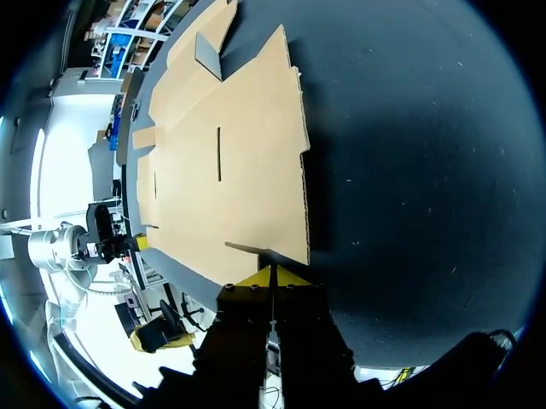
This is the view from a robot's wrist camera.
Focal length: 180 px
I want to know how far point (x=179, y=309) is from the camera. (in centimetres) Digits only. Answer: 268.1
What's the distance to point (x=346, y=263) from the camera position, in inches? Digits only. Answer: 3.2
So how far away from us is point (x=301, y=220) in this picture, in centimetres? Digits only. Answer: 9.0
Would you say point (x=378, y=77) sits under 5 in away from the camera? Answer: yes
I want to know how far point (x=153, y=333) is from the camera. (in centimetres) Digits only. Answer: 145.1
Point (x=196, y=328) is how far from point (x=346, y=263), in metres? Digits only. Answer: 3.097
